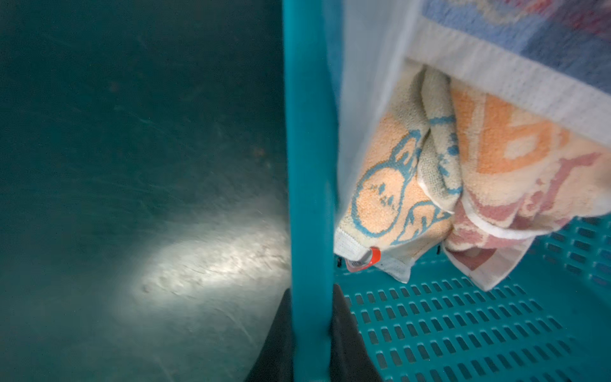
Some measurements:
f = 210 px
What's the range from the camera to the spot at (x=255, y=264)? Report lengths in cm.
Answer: Depth: 18.0 cm.
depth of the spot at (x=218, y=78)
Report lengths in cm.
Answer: It's about 14.1 cm away.
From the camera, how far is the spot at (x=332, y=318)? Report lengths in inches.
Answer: The depth is 2.9 in.
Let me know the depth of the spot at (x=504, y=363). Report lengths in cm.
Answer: Its depth is about 15.0 cm.
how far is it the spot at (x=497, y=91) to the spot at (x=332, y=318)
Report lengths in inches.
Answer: The distance is about 3.9 in.
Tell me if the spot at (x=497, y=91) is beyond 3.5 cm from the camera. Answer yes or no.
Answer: Yes
